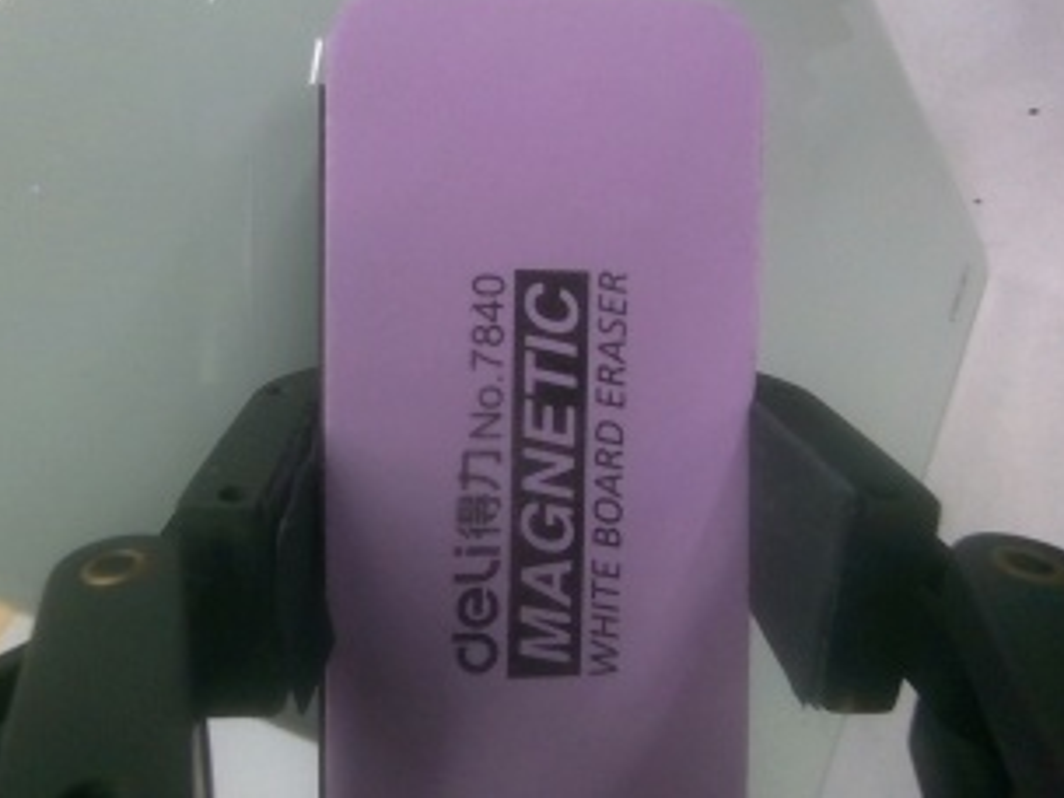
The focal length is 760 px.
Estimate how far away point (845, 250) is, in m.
0.188
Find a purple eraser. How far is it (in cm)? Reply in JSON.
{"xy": [547, 110], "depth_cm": 8.3}
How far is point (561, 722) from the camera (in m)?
0.084
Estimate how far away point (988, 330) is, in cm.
23.9
